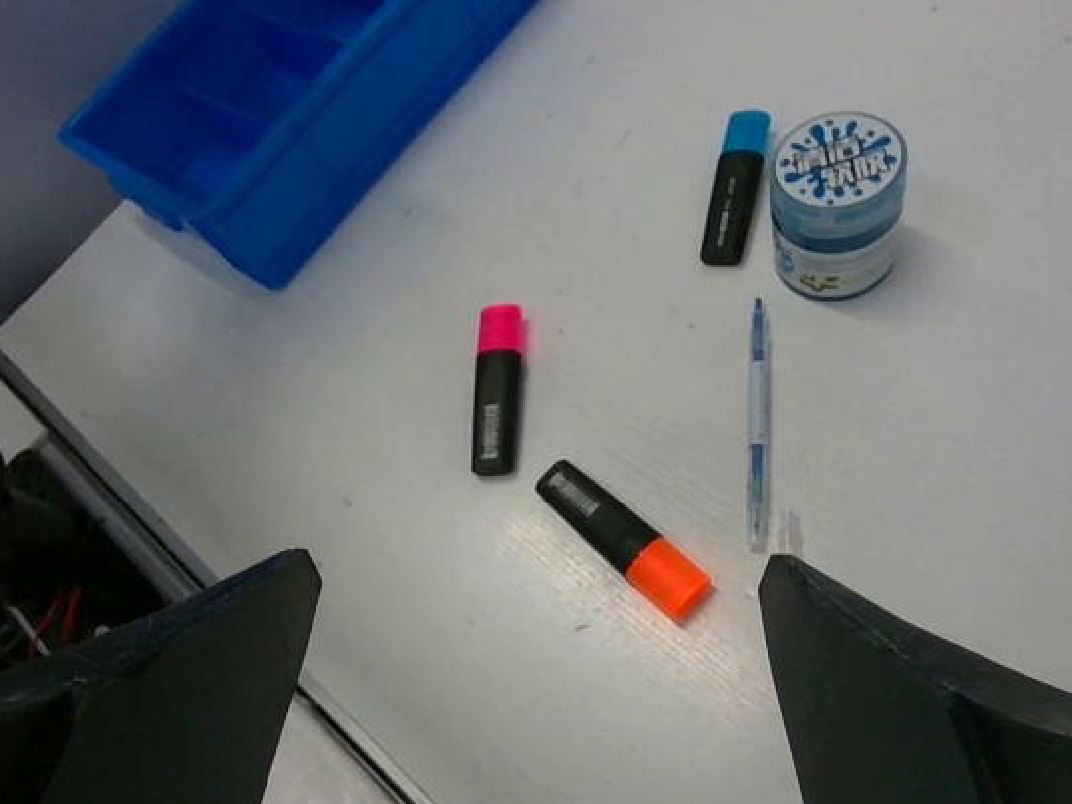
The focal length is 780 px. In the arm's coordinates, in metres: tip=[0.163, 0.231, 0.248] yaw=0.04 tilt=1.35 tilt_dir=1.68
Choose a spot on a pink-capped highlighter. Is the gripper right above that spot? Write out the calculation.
Pink-capped highlighter: at (500, 347)
Going straight down, the gripper lands at: (714, 740)
Offset right in the picture ≈ -0.101 m
Offset up in the picture ≈ 0.218 m
Picture right, in the arm's axes = (cos(yaw), sin(yaw)) = (cos(0.04), sin(0.04)) = (0.999, 0.040)
Picture up, in the arm's axes = (-sin(yaw), cos(yaw)) = (-0.040, 0.999)
Move = offset right × picture right + offset up × picture up = -0.101 × (0.999, 0.040) + 0.218 × (-0.040, 0.999) = (-0.110, 0.214) m
Target = tip + move = (0.163, 0.231) + (-0.110, 0.214) = (0.053, 0.445) m
Length of the move = √((-0.110)² + 0.214²) = 0.241 m
Lined up (within 0.02 m)? 0.241 ≥ 0.02, so no
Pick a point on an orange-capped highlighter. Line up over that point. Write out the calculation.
Orange-capped highlighter: at (641, 556)
Going straight down, the gripper lands at: (714, 740)
Offset right in the picture ≈ -0.026 m
Offset up in the picture ≈ 0.083 m
Picture right, in the arm's axes = (cos(yaw), sin(yaw)) = (cos(0.04), sin(0.04)) = (0.999, 0.040)
Picture up, in the arm's axes = (-sin(yaw), cos(yaw)) = (-0.040, 0.999)
Move = offset right × picture right + offset up × picture up = -0.026 × (0.999, 0.040) + 0.083 × (-0.040, 0.999) = (-0.029, 0.082) m
Target = tip + move = (0.163, 0.231) + (-0.029, 0.082) = (0.134, 0.313) m
Length of the move = √((-0.029)² + 0.082²) = 0.087 m
Lined up already (within 0.02 m)? 0.087 ≥ 0.02, so no
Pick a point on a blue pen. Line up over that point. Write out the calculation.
Blue pen: at (756, 488)
Going straight down, the gripper lands at: (714, 740)
Offset right in the picture ≈ 0.031 m
Offset up in the picture ≈ 0.118 m
Picture right, in the arm's axes = (cos(yaw), sin(yaw)) = (cos(0.04), sin(0.04)) = (0.999, 0.040)
Picture up, in the arm's axes = (-sin(yaw), cos(yaw)) = (-0.040, 0.999)
Move = offset right × picture right + offset up × picture up = 0.031 × (0.999, 0.040) + 0.118 × (-0.040, 0.999) = (0.026, 0.119) m
Target = tip + move = (0.163, 0.231) + (0.026, 0.119) = (0.189, 0.350) m
Length of the move = √(0.026² + 0.119²) = 0.122 m
Lined up already (within 0.02 m)? 0.122 ≥ 0.02, so no
